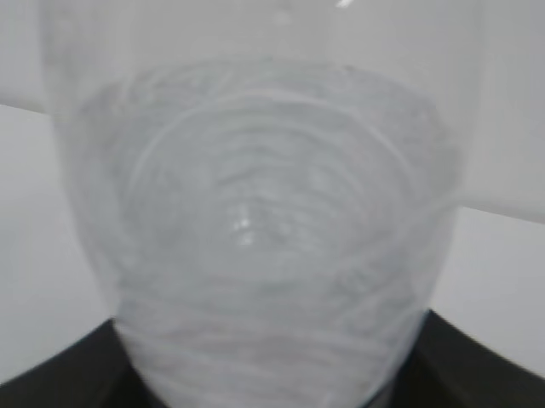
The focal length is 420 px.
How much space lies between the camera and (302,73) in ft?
1.306

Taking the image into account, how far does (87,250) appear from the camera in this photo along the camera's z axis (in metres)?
0.343

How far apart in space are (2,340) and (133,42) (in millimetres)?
287

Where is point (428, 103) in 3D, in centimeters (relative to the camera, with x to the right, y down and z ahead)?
(14.0, -7.7, 38.1)

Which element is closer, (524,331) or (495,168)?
(524,331)

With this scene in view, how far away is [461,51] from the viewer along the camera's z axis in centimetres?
34.9

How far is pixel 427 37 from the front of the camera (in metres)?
0.352

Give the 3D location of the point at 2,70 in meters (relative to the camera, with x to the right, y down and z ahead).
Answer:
(-0.350, -0.152, 0.543)

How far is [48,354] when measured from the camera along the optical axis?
0.864 feet

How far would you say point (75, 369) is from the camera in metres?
0.070

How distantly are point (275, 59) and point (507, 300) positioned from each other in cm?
28.3

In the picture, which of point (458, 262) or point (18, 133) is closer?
point (458, 262)

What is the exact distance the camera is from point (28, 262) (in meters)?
0.329

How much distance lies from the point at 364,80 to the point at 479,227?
0.173 m

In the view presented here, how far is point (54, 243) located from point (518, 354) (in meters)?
0.355

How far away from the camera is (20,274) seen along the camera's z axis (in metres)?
0.319
